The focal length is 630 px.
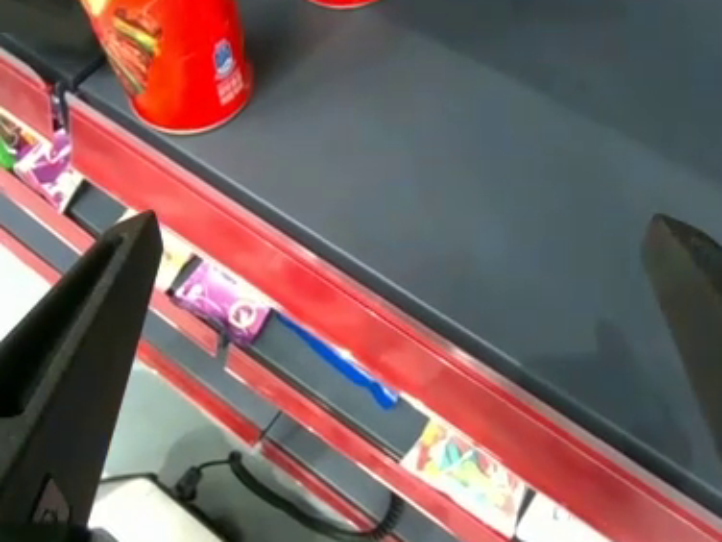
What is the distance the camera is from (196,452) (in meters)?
1.124

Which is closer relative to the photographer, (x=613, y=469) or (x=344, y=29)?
(x=613, y=469)

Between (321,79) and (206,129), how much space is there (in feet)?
0.223

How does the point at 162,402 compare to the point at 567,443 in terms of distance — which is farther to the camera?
the point at 162,402

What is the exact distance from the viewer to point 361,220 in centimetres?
29.9

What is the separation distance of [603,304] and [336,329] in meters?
0.120

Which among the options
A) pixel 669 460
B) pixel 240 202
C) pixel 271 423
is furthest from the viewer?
pixel 271 423

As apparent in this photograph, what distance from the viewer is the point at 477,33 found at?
0.355 metres

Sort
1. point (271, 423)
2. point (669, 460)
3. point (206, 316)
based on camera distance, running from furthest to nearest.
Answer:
point (271, 423) → point (206, 316) → point (669, 460)

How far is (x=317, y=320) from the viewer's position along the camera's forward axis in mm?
306

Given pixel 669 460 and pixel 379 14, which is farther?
pixel 379 14

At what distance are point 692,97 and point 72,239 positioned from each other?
73.9 centimetres

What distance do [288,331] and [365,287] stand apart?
44.0 cm

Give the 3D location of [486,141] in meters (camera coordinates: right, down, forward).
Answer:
(0.064, -0.065, 0.320)

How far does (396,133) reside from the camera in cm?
32.3

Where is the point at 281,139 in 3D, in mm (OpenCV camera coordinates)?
(-40, -67, 321)

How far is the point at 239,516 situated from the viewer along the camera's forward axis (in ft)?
3.509

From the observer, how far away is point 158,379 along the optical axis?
46.30 inches

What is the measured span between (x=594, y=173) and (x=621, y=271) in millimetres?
54

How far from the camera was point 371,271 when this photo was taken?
0.941 ft

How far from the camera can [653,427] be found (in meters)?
0.255

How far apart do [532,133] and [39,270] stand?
3.754 feet

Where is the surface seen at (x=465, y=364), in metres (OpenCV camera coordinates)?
(0.045, 0.040, 0.271)
